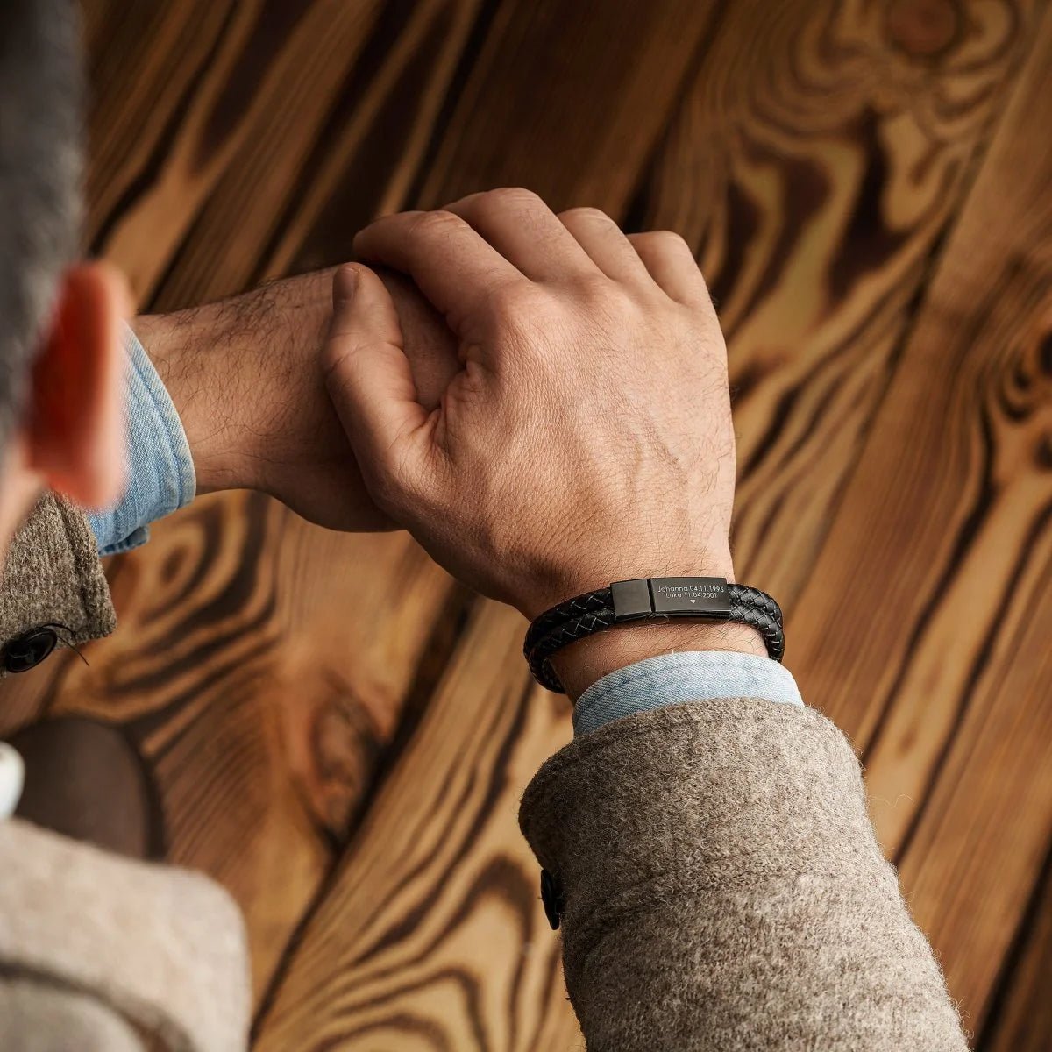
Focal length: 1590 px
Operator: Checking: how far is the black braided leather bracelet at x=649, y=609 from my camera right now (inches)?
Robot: Looks like 18.5 inches.
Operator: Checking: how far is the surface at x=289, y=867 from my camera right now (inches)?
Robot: Looks like 23.9 inches.
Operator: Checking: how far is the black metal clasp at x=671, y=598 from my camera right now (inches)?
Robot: Looks like 18.7 inches.
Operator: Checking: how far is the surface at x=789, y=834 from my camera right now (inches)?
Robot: Looks like 16.4 inches.
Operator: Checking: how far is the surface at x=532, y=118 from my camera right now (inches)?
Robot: Looks like 27.3 inches.
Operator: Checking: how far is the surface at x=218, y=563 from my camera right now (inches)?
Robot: Looks like 25.1 inches.
